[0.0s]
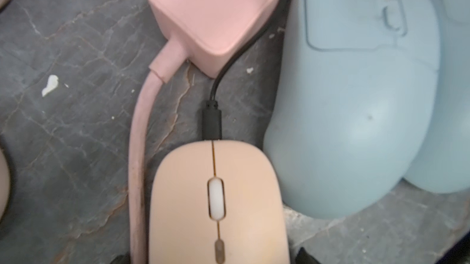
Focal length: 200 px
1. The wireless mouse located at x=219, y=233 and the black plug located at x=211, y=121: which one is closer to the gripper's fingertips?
wireless mouse
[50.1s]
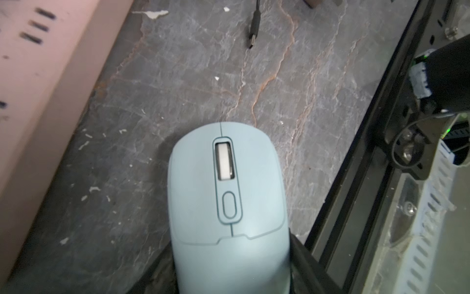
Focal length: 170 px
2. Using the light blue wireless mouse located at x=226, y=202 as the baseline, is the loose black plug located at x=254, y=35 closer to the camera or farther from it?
farther
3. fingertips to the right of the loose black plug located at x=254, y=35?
no
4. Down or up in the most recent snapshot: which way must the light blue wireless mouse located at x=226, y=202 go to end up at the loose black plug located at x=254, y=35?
up
